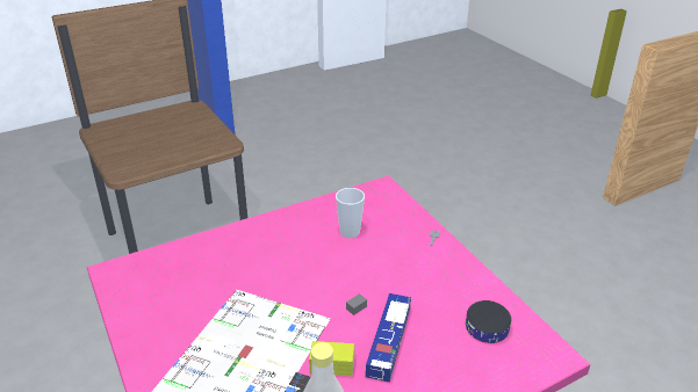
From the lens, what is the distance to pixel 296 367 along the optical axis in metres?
1.18

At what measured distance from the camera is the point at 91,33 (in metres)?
2.10

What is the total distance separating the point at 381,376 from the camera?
45.22 inches

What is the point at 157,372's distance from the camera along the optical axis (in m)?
1.18

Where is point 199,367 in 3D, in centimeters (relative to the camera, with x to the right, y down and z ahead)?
(-26.4, 30.3, 118.5)

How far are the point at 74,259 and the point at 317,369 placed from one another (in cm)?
175.3

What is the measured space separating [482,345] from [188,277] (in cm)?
61.2

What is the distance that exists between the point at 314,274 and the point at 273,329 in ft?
0.56

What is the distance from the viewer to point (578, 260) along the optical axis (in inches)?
93.78

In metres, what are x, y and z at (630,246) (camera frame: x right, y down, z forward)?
(1.079, 0.195, 2.447)

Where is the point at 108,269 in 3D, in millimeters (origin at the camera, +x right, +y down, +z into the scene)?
(-500, 153, 1397)

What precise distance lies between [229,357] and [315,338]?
15.9 centimetres

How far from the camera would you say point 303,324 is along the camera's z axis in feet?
4.16

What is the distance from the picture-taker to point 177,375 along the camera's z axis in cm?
117.1

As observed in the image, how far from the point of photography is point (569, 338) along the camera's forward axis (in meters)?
2.07

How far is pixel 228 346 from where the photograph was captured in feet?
4.01
